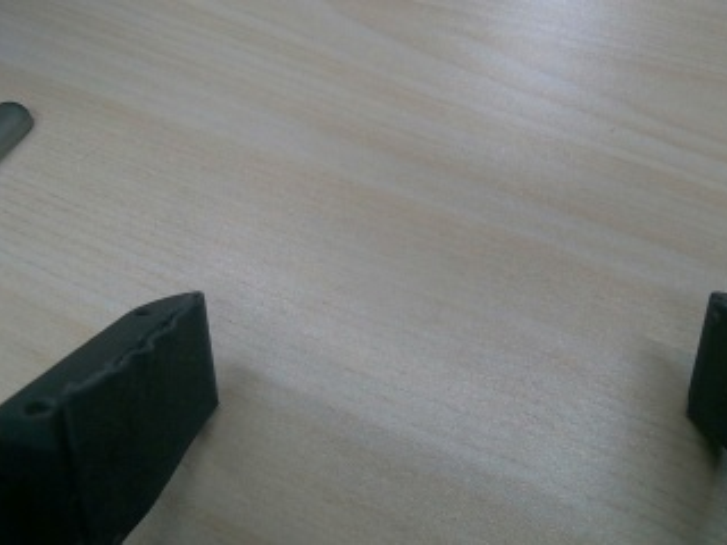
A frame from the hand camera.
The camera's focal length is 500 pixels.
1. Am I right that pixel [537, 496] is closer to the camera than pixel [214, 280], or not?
yes
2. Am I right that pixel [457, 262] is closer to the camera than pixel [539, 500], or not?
no
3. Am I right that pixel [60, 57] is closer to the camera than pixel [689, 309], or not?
no
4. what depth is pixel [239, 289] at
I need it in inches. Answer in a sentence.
In this image, the depth of pixel [239, 289] is roughly 4.5 inches.
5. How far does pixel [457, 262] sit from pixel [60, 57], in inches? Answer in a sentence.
The real-world distance between pixel [60, 57] and pixel [457, 262] is approximately 5.2 inches.
